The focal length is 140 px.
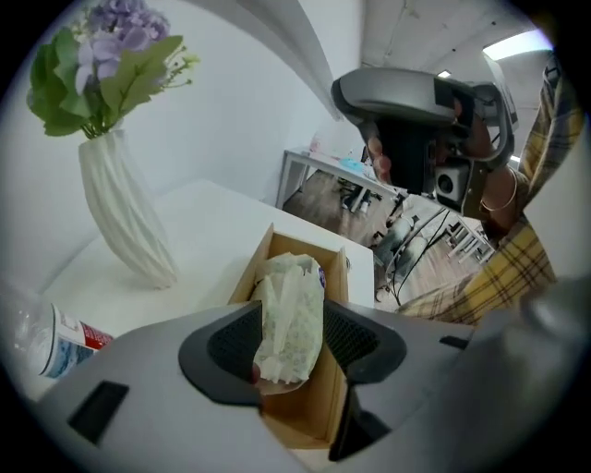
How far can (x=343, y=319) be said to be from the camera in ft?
0.226

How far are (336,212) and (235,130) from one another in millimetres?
1658

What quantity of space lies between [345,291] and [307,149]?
146.5 cm

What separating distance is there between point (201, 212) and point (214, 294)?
22.0cm

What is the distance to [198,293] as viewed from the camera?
0.631 ft

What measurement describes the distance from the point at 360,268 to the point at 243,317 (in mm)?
308

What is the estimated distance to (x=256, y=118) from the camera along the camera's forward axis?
55.9 cm

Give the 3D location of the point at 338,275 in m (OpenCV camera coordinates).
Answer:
(0.064, 0.061, 0.197)

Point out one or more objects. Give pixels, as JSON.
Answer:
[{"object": "open holder", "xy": [309, 406]}, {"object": "pack", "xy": [292, 304]}]

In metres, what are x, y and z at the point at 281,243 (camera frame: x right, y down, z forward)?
(-0.024, 0.015, 0.236)

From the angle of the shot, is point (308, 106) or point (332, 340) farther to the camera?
point (308, 106)

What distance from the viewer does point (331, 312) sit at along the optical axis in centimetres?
8.5

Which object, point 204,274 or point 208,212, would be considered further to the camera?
point 208,212

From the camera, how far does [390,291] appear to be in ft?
3.855

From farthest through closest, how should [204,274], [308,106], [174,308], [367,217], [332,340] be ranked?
[367,217], [308,106], [204,274], [174,308], [332,340]

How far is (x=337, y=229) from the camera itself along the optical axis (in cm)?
162.9

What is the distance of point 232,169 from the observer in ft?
1.961

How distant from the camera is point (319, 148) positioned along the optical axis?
128.8cm
